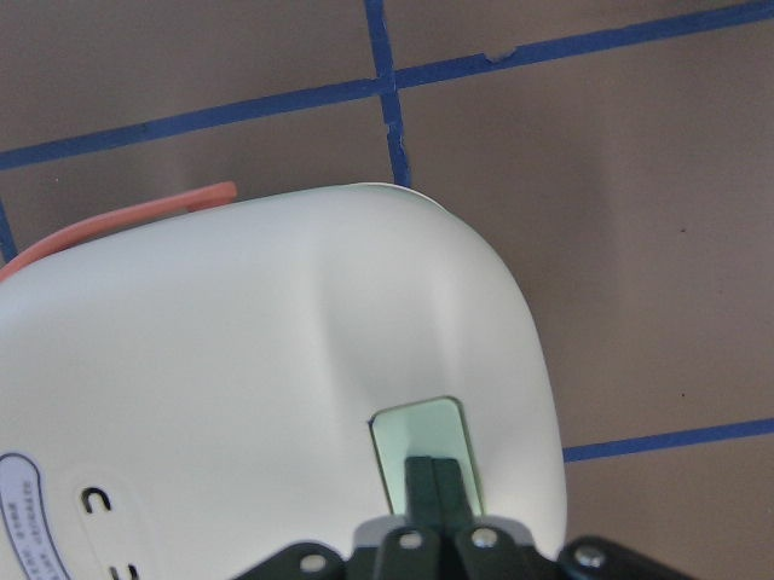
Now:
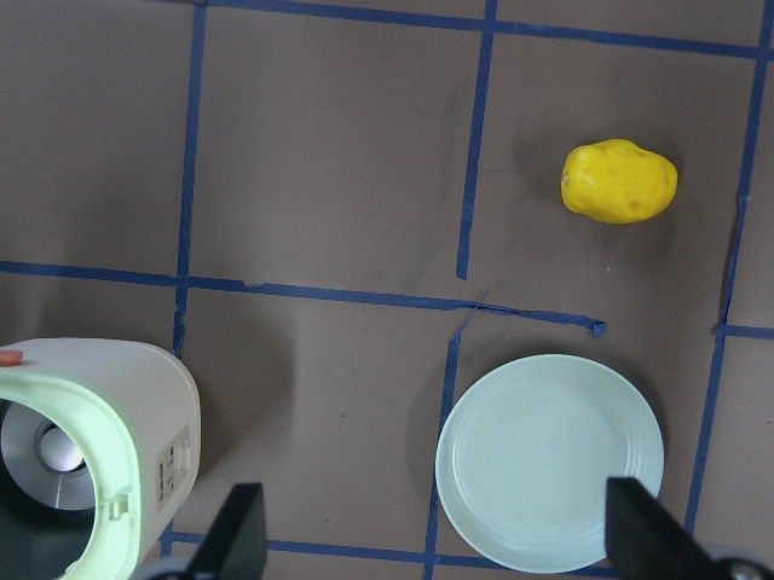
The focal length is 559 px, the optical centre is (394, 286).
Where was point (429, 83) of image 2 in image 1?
out of view
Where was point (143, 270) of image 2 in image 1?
[322, 81]
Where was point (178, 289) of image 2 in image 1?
[383, 97]
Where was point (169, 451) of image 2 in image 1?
hidden
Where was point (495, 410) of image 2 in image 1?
out of view
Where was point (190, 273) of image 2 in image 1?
[396, 66]
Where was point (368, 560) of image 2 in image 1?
[754, 437]
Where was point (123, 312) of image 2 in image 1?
[310, 157]
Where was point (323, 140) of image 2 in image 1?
out of view
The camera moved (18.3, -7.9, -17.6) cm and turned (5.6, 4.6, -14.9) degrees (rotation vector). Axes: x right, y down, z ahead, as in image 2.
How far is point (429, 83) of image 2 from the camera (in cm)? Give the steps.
Match in image 1: out of view, so can't triangulate
Estimated depth ≈ 47.5 cm
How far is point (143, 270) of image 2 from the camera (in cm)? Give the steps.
Match in image 1: (322, 81)
Lens distortion: small
With the camera's turn undone = (322, 81) rotated by (-5.6, -4.6, 14.9) degrees = (327, 122)
Disparity in x = 327 - 143 = 184 px
Pixels from centre = 327 - 394 = -67 px
Depth = (focal length * move right - pixels from centre * move ahead) / disparity = (559 * 18.3 - (-67) * (-17.6)) / 184 = (10229.7 - 1179.2) / 184 = 9050.5 / 184 = 49.2 cm
